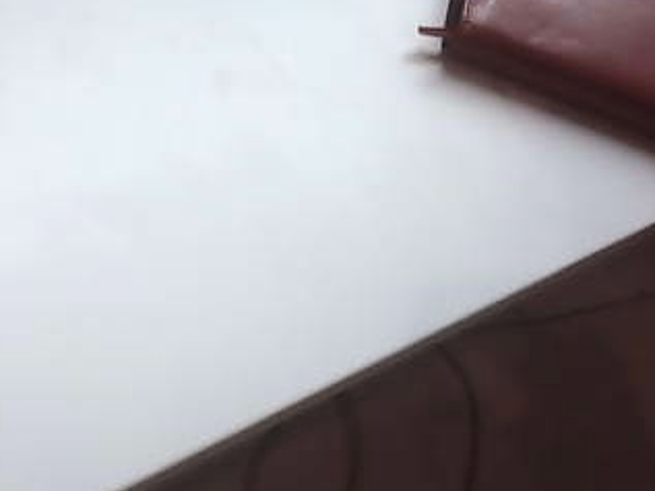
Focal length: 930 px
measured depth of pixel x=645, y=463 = 126.3 cm
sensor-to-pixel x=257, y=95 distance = 37.6 cm
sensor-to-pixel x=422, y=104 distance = 40.7 cm
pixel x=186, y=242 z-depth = 33.0 cm
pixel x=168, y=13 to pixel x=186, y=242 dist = 10.6 cm
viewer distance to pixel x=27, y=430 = 27.6 cm
